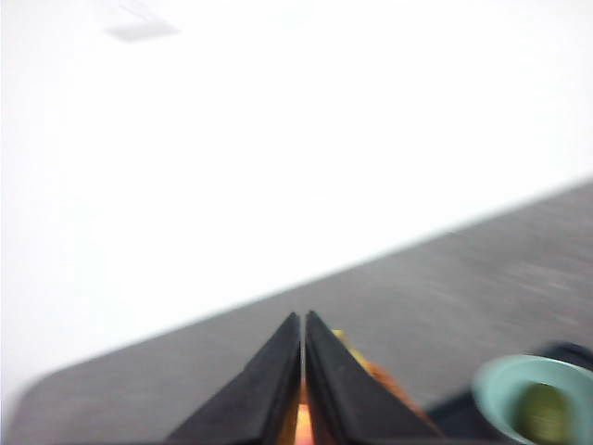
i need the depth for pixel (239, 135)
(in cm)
67.5 cm.
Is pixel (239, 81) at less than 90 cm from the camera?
Yes.
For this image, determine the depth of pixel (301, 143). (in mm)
715 mm.
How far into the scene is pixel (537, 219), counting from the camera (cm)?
87.7 cm.
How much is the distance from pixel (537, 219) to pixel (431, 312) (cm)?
40.3 cm.
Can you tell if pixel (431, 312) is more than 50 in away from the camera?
No.
